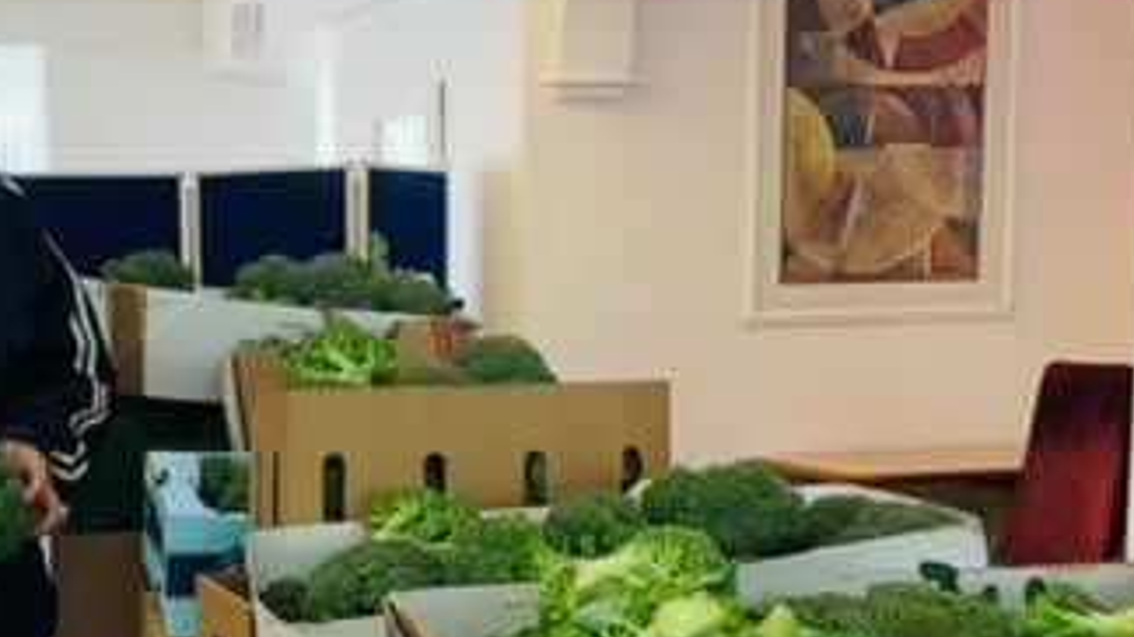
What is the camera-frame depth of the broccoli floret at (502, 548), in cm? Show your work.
Edges: (443, 554), (550, 550)
Real size across the view ≈ 10.0 cm
Size in pixels = √((550 − 443)² + (554 − 550)²) = 107 px
Focal length ≈ 2330 px
Depth = focal length × real size ÷ size in pixels = 2330 × 10.0 ÷ 107 = 217.8 cm
